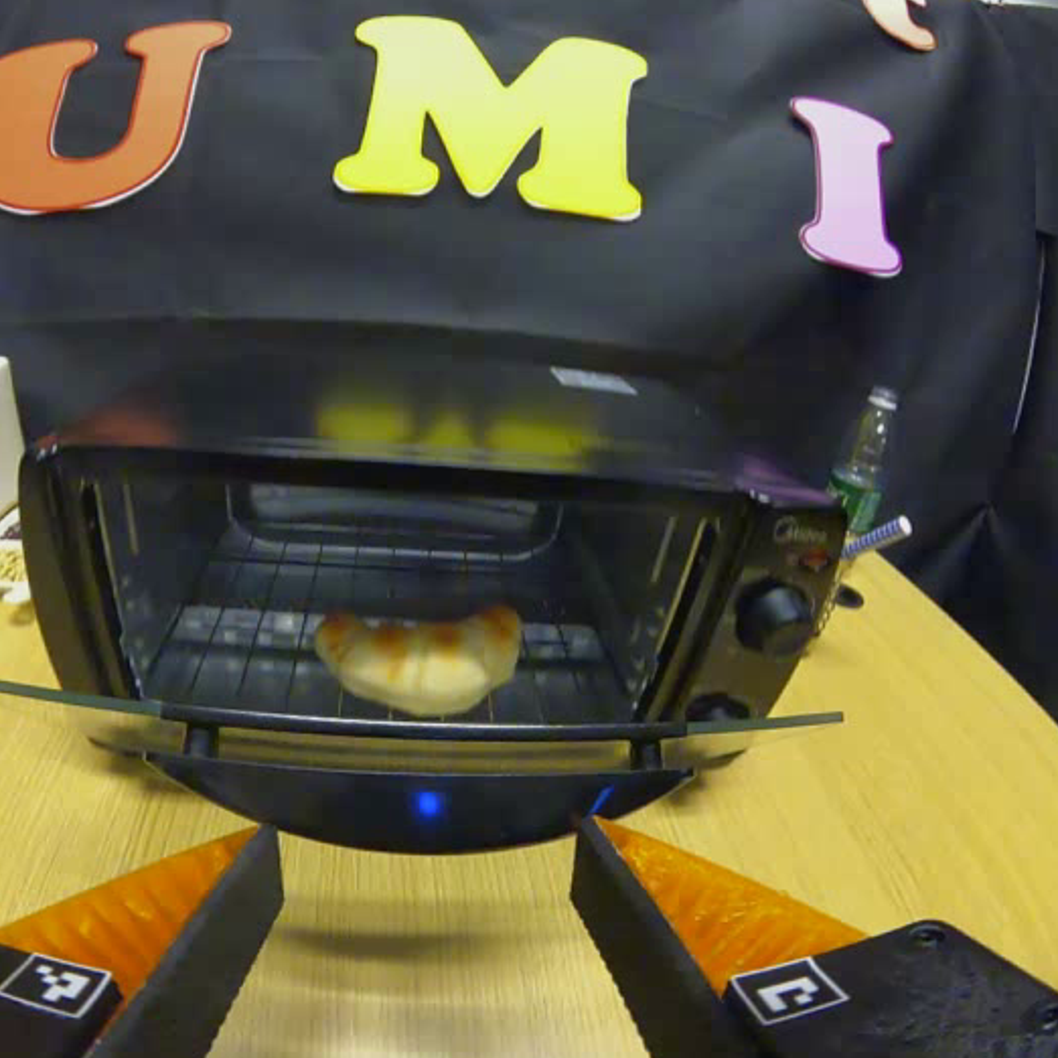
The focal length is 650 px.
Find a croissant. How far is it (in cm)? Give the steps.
Position in the image: (420, 667)
Opposite edges: (328, 667), (518, 657)
Size in the image = √((518 − 328)² + (667 − 657)²) = 190 px
Physical size ≈ 8.8 cm
Depth = focal length × physical size ÷ size in the image = 650 × 8.8 ÷ 190 = 30.1 cm
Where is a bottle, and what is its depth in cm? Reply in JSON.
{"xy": [862, 455], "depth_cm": 50.5}
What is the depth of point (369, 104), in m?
0.516
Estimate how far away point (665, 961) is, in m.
0.084
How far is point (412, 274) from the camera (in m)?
0.611
